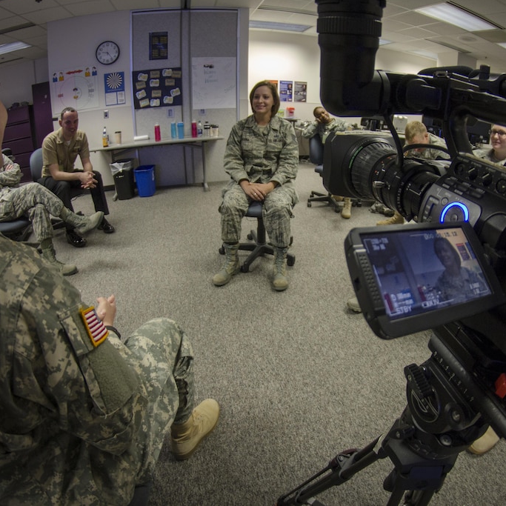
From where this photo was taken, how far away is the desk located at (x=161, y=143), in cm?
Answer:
390.5 centimetres
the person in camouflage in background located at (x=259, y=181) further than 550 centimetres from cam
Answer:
no
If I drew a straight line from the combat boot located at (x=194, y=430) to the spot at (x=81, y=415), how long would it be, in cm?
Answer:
65.3 centimetres
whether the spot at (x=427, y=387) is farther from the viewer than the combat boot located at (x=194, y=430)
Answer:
no
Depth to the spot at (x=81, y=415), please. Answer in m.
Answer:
0.796 metres
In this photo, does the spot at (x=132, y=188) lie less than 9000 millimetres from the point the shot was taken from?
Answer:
yes
